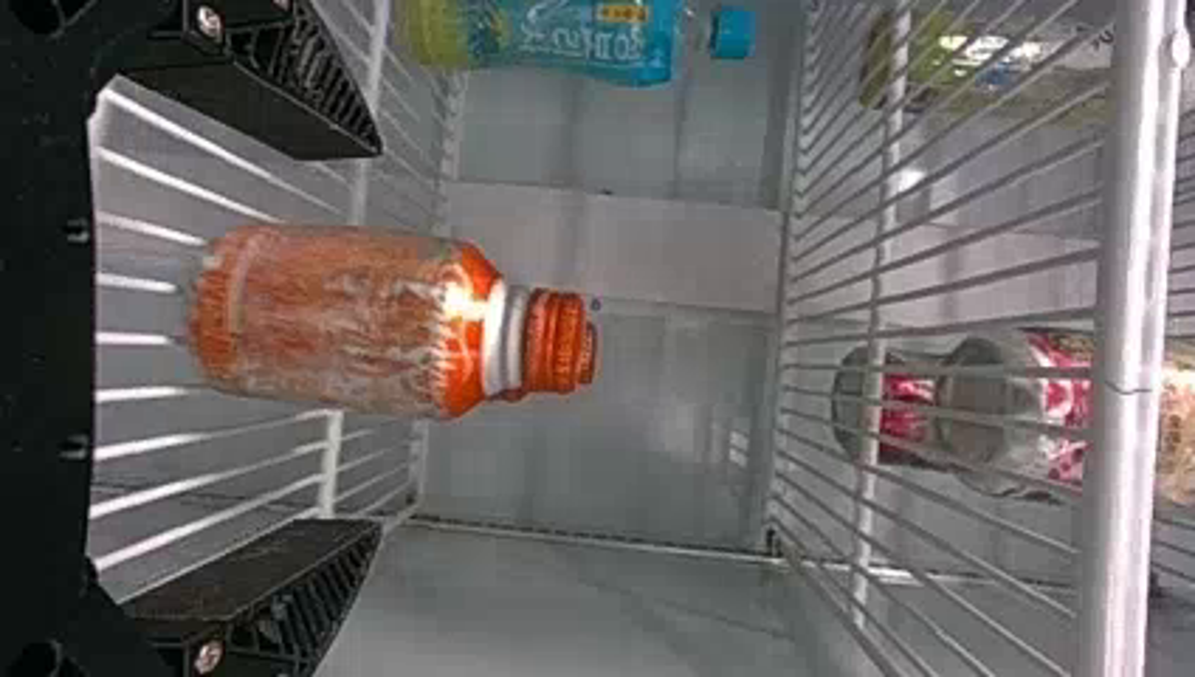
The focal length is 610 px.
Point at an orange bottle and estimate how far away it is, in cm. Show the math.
Location: (359, 317)
Edge pixels: (385, 410), (401, 233)
Apparent span = sqrt((401 - 385)**2 + (410 - 233)**2) = 178 px
True span ~ 6.2 cm
Depth = focal length * true span / apparent span = 610 * 6.2 / 178 = 21.2 cm
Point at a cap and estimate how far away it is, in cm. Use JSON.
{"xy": [731, 40], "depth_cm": 35.6}
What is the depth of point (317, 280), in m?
0.201
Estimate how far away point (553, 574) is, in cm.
39.5
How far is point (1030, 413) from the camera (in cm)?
20.4
